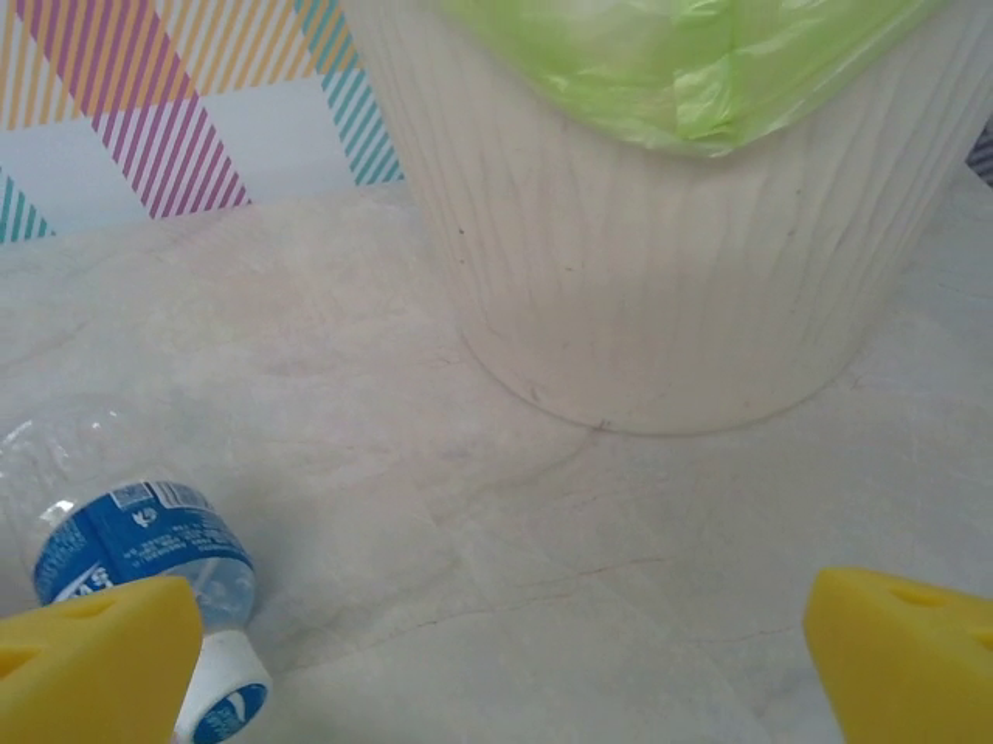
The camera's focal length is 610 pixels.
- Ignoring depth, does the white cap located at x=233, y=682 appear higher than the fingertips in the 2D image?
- No.
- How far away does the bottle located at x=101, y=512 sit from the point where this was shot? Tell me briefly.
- 22 centimetres, roughly.
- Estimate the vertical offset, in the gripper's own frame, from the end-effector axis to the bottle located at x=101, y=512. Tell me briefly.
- Move the gripper 7 centimetres down.
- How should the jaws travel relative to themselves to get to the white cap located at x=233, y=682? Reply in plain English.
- To get to the white cap located at x=233, y=682: 8 centimetres left, 10 centimetres down and 6 centimetres forward.
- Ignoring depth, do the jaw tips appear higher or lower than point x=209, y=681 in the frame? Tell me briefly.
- In the frame, the jaw tips appear higher than point x=209, y=681.
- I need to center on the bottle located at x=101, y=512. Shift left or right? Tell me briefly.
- Left, judging by the image.
